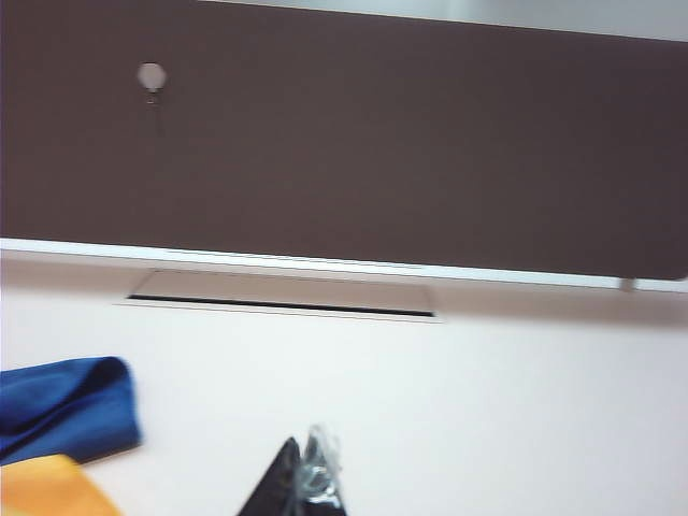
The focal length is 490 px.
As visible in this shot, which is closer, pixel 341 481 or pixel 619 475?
pixel 341 481

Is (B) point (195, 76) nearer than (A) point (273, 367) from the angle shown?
No

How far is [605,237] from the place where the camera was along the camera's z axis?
703 mm

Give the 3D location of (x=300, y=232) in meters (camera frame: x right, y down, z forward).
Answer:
(-0.071, -0.034, 0.693)

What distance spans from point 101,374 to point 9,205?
408mm

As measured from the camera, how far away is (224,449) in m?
0.362

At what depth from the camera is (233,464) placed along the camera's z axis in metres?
0.349

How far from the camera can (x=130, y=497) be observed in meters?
0.316

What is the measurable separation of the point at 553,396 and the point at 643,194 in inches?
14.80

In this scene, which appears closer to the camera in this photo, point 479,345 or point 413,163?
point 479,345

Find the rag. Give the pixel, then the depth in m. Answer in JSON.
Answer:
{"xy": [65, 409], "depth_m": 0.375}

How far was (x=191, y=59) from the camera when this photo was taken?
0.611 meters

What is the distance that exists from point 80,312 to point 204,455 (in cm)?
28.6

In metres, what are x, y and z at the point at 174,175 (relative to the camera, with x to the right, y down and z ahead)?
(-0.237, -0.109, 0.663)

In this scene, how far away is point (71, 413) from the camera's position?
37.3 cm

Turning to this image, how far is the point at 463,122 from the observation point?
2.104ft

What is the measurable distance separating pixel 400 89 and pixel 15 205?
0.546 meters

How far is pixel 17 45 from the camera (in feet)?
1.978
